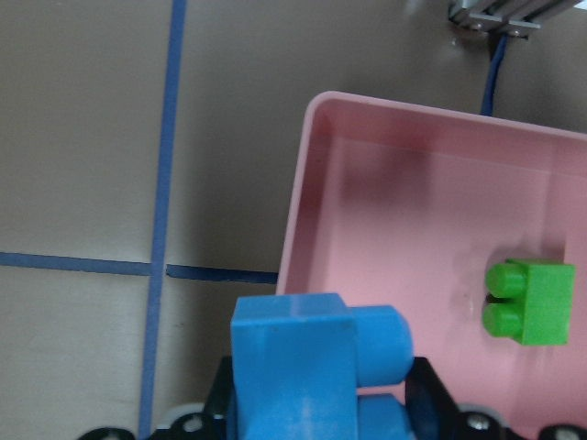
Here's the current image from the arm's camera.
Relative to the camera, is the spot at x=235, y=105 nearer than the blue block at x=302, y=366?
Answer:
No.
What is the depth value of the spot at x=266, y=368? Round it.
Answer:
13 cm.
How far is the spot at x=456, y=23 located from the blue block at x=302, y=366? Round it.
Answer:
30 cm.
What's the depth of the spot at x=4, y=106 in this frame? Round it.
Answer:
31 cm.
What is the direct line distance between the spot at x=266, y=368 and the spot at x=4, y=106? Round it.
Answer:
30 cm.
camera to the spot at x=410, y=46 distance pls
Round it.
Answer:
33 cm.
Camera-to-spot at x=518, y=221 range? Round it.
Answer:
35 cm.
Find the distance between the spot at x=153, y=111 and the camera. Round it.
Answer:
32 cm.
